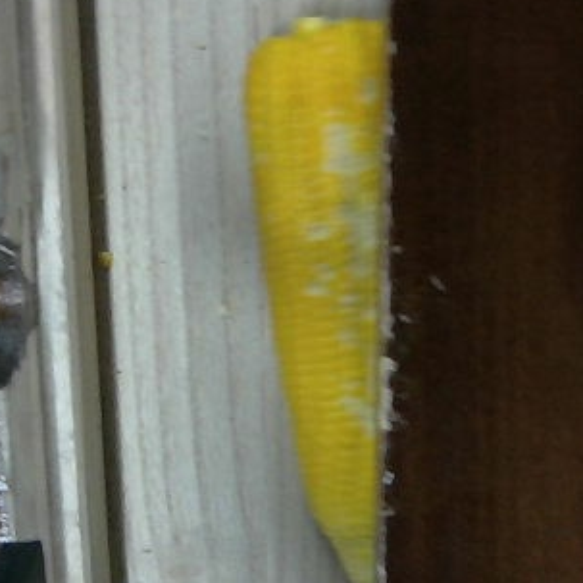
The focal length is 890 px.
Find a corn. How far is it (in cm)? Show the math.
Pixel: (316, 83)
Edge pixels: (316, 20), (316, 518)
Span in the image = 518 − 20 = 498 px
True span ≈ 16.0 cm
Depth = focal length × true span / span in the image = 890 × 16.0 / 498 = 28.6 cm
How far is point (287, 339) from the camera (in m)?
0.282
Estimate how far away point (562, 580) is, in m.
0.218
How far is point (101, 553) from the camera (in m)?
0.292
